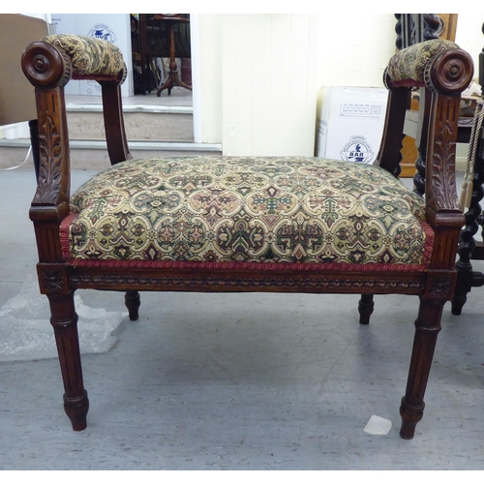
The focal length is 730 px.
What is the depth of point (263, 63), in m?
2.863
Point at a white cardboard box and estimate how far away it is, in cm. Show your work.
Position in the image: (350, 123)
Opposite edges: (336, 159), (364, 87)
Size in the image = sqrt((364 - 336)**2 + (159 - 87)**2) = 77 px
Real size ~ 30.3 cm
Distance from the camera = focal length * real size / size in the image = 730 * 30.3 / 77 = 287.3 cm
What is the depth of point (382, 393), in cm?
134.5
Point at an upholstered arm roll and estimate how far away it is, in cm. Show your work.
Position in the image: (89, 55)
Opposite edges: (45, 38), (122, 68)
Size in the image = sqrt((122 - 45)**2 + (68 - 38)**2) = 83 px
Real size ~ 13.6 cm
Distance from the camera = focal length * real size / size in the image = 730 * 13.6 / 83 = 119.6 cm
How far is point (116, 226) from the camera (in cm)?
108.0
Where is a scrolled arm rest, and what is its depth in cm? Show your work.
Position in the image: (422, 61)
Opposite edges: (386, 68), (470, 60)
Size in the image = sqrt((470 - 386)**2 + (68 - 60)**2) = 84 px
Real size ~ 13.2 cm
Distance from the camera = focal length * real size / size in the image = 730 * 13.2 / 84 = 114.7 cm
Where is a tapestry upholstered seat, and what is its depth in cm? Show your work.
Position in the image: (247, 213)
Opposite edges: (34, 205), (460, 217)
Size in the image = sqrt((460 - 34)**2 + (217 - 205)**2) = 426 px
Real size ~ 64.2 cm
Distance from the camera = focal length * real size / size in the image = 730 * 64.2 / 426 = 110.0 cm
